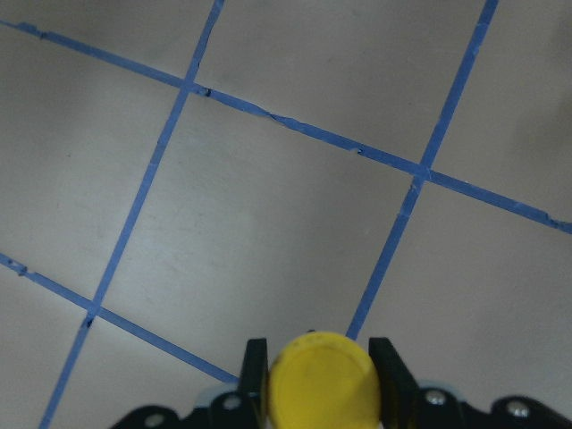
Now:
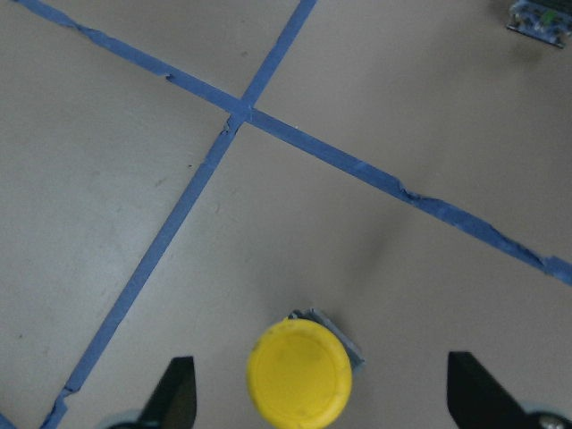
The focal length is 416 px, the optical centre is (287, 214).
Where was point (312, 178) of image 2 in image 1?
[484, 217]
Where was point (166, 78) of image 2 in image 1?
[357, 152]
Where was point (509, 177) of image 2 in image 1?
out of view
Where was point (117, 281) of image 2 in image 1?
[351, 302]
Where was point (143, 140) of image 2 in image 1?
[348, 201]
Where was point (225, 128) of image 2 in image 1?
[412, 186]
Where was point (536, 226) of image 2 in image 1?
out of view
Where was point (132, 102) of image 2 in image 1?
[333, 172]
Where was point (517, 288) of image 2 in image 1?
out of view
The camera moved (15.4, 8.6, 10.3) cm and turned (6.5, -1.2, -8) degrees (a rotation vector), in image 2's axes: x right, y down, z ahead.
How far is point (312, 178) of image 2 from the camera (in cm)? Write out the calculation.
In image 1: (484, 217)
Lens distortion: small
Without the rotation = (484, 217) rotated by (-6.5, 1.2, 8) degrees = (491, 293)
Shift in x = 491 - 312 = 179 px
Pixels from centre = 491 - 287 = 204 px
Depth = (focal length · move right - pixels from centre · move ahead) / shift = (416 · 15.4 - 204 · 10.3) / 179 = (6406.4 - 2101.2) / 179 = 4305.2 / 179 = 24.1 cm
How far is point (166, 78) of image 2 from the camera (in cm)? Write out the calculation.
In image 1: (357, 152)
Lens distortion: small
Without the rotation = (357, 152) rotated by (-6.5, 1.2, 8) degrees = (370, 210)
Shift in x = 370 - 166 = 204 px
Pixels from centre = 370 - 287 = 83 px
Depth = (focal length · move right - pixels from centre · move ahead) / shift = (416 · 15.4 - 83 · 10.3) / 204 = (6406.4 - 854.9) / 204 = 5551.5 / 204 = 27.2 cm
